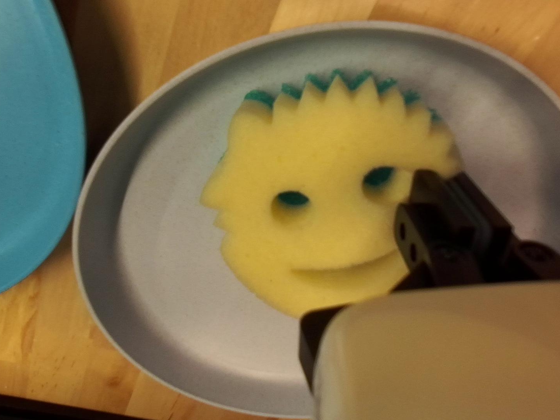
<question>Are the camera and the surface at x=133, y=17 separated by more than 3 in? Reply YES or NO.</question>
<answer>YES</answer>
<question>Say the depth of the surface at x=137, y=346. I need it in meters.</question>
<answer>0.239</answer>
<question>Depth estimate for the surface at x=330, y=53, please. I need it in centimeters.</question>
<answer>16.2</answer>
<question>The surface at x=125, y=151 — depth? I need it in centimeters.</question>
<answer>17.4</answer>
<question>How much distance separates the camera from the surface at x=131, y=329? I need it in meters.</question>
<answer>0.235</answer>
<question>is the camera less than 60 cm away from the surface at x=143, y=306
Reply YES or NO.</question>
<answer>YES</answer>
